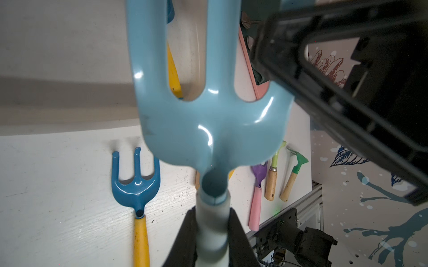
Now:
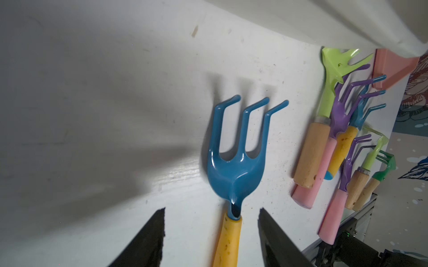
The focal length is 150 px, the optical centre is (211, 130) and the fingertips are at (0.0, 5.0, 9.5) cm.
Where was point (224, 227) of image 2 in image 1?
[134, 225]
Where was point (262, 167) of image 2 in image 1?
[158, 183]
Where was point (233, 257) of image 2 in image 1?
[142, 242]
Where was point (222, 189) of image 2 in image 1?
[127, 201]
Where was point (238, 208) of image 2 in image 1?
[141, 211]
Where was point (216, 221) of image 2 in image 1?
[131, 223]
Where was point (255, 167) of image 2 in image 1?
[152, 184]
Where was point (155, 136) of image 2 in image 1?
[76, 179]
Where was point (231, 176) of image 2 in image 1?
[134, 193]
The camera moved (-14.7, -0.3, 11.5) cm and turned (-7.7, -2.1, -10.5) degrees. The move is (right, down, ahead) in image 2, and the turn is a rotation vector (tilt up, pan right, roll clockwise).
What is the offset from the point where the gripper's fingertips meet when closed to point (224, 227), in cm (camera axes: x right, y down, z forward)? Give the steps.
In image 1: (134, 225)
Lens distortion: small
With the camera's turn undone = (134, 225) rotated by (7.7, 2.1, 10.5) degrees = (133, 184)
Shift in x = 133 - 224 = -91 px
Pixels from centre = 133 - 211 = -78 px
Depth = (focal length × move right - pixels from centre × move ahead) / shift = (150 × (-14.7) - (-78) × 11.5) / (-91) = (-2205 - (-897)) / (-91) = -1308 / (-91) = 14.4 cm
Right of the camera ≈ 1.3 cm
Down from the camera ≈ 8.8 cm
Offset = (right, down, depth) - fingertips = (1.3, 8.8, 14.4) - (0.0, 5.0, 9.5) = (1.3, 3.8, 4.9) cm
Is that point where the fingertips would close? no
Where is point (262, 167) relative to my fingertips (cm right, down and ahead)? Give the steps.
In image 1: (158, 183)
Lens distortion: small
With the camera's turn undone = (158, 183) rotated by (7.7, 2.1, 10.5) degrees = (159, 151)
Shift in x = 159 - 262 = -103 px
Pixels from centre = 159 - 211 = -52 px
Depth = (focal length × move right - pixels from centre × move ahead) / shift = (150 × (-14.7) - (-52) × 11.5) / (-103) = (-2205 - (-598)) / (-103) = -1607 / (-103) = 15.6 cm
Right of the camera ≈ 5.2 cm
Down from the camera ≈ 3.6 cm
Offset = (right, down, depth) - fingertips = (5.2, 3.6, 15.6) - (0.0, 5.0, 9.5) = (5.2, -1.4, 6.1) cm
Is that point where the fingertips would close? no
